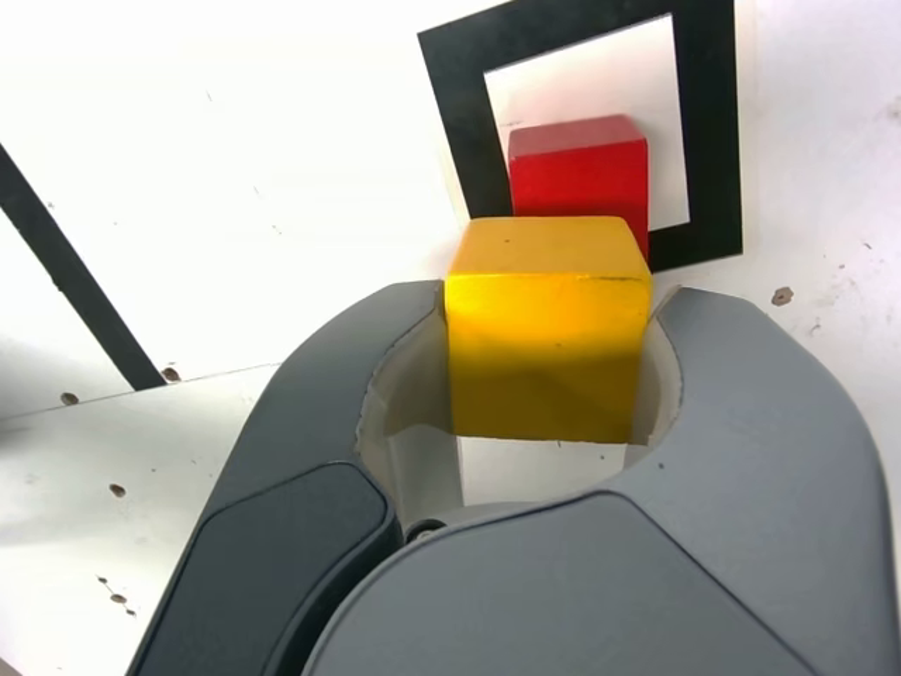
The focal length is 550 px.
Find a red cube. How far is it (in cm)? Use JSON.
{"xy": [580, 176], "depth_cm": 16.3}
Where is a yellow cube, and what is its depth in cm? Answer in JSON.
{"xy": [549, 326], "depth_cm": 10.4}
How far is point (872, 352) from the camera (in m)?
0.226
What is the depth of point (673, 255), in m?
0.214
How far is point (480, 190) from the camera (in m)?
0.207
